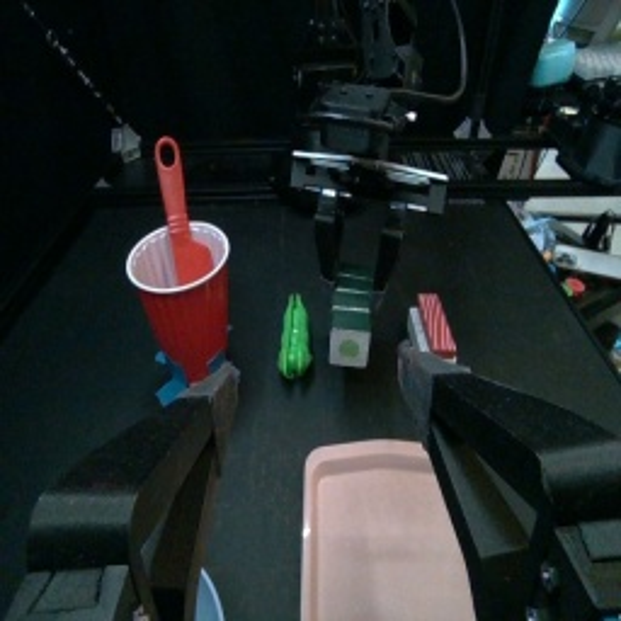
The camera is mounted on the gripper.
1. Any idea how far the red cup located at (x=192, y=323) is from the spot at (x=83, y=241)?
0.371 m
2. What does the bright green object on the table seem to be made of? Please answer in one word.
Plastic
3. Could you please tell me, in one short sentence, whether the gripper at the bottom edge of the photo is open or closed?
The gripper is open, with its two fingers spread apart.
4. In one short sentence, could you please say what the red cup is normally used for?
It is normally used for holding drinks.
